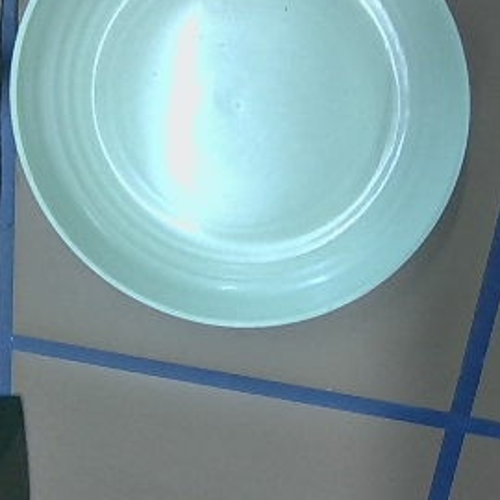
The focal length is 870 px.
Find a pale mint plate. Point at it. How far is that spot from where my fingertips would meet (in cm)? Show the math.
Where the fingertips would meet: pixel (283, 411), depth ≈ 15.9 cm
Pale mint plate: pixel (241, 100), depth ≈ 38.3 cm
Ahead = object depth − fingertip depth = 38.3 − 15.9 = 22.4 cm
Right of the fingertips ≈ -0.3 cm
Down from the fingertips ≈ -8.3 cm
Total distance = √(ahead² + right² + down²) = √(22.4² + (-0.3)² + (-8.3)²) = 23.9 cm
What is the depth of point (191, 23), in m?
0.374
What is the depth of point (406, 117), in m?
0.369
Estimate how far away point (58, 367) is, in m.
0.457
